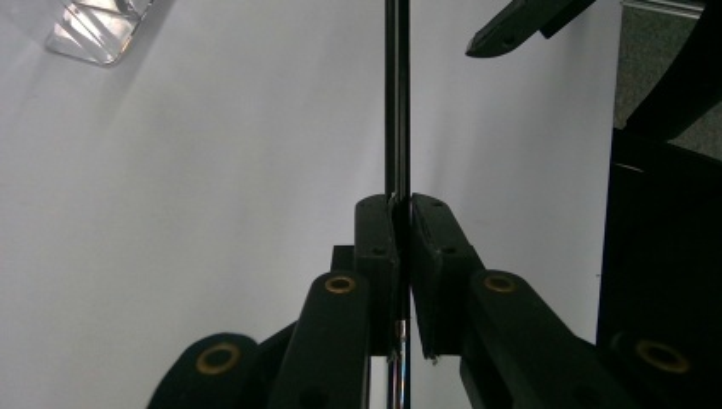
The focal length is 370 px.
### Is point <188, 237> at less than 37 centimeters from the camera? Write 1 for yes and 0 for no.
1

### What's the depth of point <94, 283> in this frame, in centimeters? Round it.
Depth: 21 centimeters.

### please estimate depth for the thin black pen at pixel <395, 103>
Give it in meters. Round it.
About 0.09 meters.

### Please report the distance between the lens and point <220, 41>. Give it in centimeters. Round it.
Around 26 centimeters.

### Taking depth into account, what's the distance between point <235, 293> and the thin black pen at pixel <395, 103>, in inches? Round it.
That's roughly 6 inches.

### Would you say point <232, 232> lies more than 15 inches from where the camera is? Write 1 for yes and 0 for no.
0

